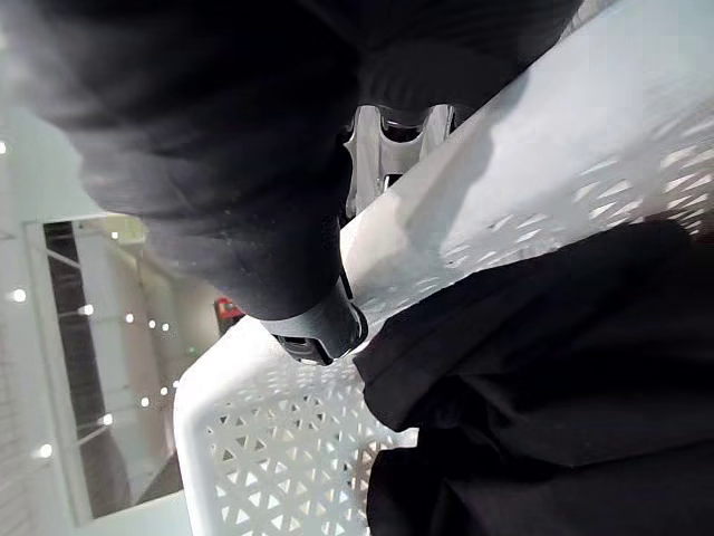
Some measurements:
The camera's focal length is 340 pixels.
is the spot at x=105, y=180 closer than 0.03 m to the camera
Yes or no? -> no
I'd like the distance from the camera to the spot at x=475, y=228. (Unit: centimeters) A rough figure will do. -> approximately 8 cm
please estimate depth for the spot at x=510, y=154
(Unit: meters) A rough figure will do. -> approximately 0.07 m
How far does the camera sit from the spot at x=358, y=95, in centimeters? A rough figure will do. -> approximately 6 cm
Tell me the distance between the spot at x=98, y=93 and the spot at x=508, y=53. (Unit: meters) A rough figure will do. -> approximately 0.07 m
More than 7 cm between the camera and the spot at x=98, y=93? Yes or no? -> no
